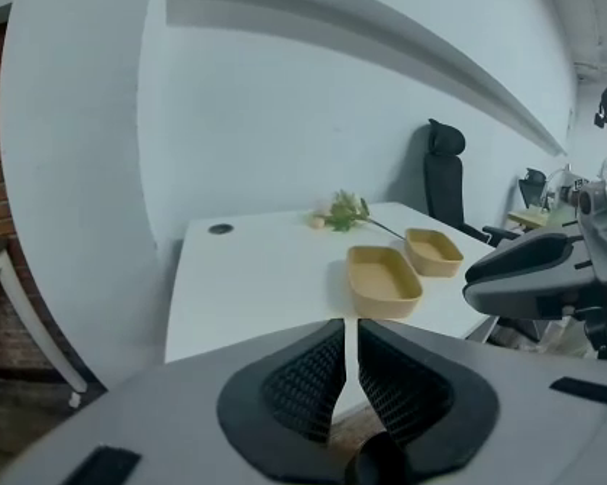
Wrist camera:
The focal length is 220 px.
Operator: Is pixel (296, 232) in front of pixel (267, 316), as seen from the camera?
Robot: nope
Operator: Is pixel (352, 268) in front of pixel (403, 207), as seen from the camera?
Robot: yep
Operator: Is pixel (258, 31) in front of pixel (357, 107), as seen from the camera?
Robot: yep
Operator: I want to know how far pixel (438, 15) is from the camera. Answer in meters. Number only.
Robot: 0.47
Operator: distance pixel (357, 107) and pixel (403, 207)
Answer in meters. Number only.
Robot: 0.46
Operator: Quick check: how far is pixel (267, 316) from pixel (438, 15), in meters? Number only.
Robot: 1.16
